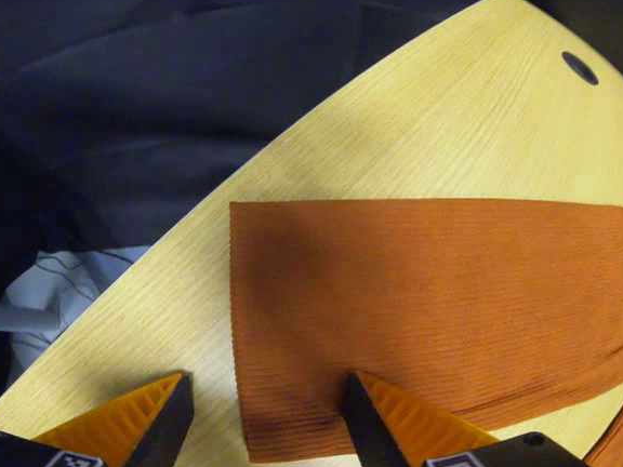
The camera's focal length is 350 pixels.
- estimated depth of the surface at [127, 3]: 308 millimetres
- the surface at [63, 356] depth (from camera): 122 millimetres
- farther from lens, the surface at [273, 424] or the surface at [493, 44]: the surface at [493, 44]
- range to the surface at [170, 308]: 138 millimetres
